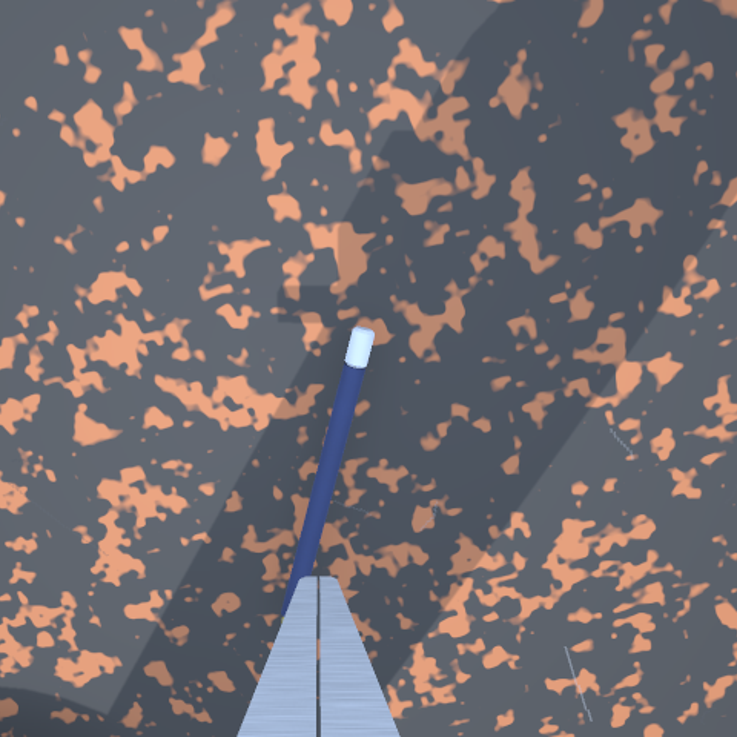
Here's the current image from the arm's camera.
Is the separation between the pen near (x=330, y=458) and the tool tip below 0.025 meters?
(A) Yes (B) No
(B) No
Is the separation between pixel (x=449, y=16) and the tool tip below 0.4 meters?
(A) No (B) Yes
(B) Yes
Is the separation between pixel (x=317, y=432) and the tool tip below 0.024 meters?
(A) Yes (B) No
(B) No
